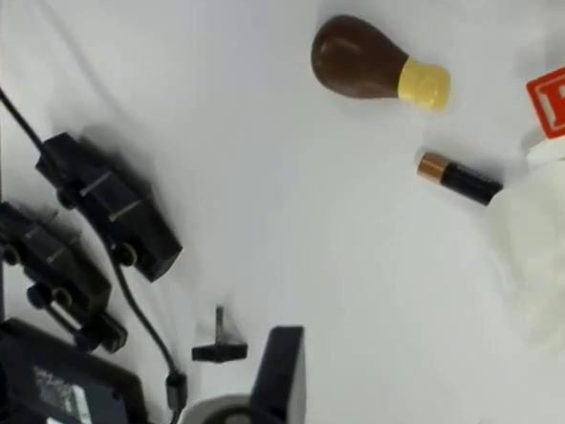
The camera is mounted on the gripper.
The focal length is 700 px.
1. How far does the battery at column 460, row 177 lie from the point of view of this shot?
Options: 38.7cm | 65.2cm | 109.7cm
38.7cm
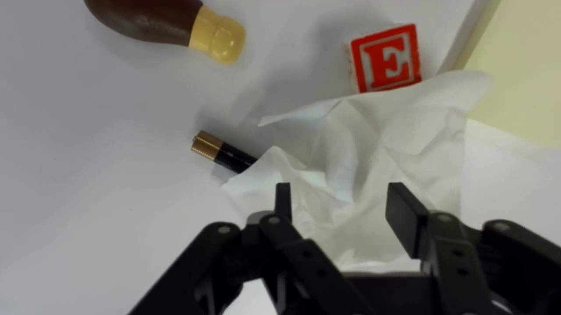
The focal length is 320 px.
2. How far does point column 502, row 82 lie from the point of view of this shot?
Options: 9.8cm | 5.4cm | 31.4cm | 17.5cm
17.5cm
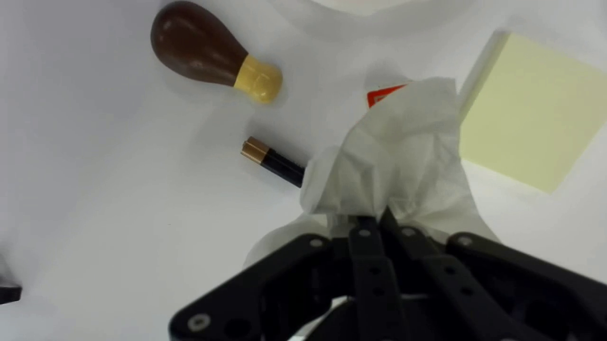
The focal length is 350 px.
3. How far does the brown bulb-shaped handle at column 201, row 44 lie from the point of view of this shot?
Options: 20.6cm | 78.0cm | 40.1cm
20.6cm
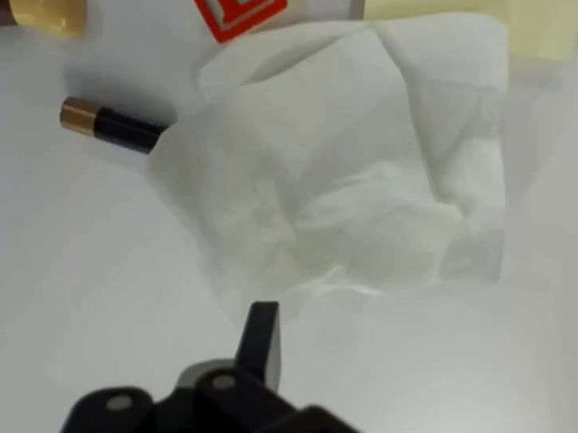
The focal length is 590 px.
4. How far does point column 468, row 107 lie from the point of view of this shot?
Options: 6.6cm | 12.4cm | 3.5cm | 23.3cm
23.3cm
